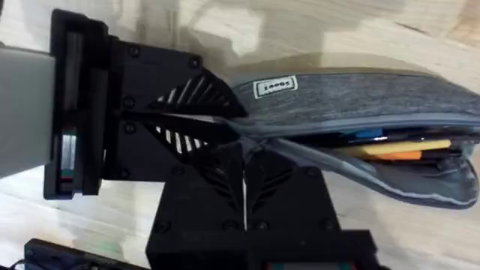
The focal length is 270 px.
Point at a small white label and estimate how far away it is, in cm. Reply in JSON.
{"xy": [267, 87], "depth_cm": 23.4}
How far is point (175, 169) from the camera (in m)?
0.165
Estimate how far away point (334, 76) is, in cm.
22.9
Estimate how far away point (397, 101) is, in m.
0.191
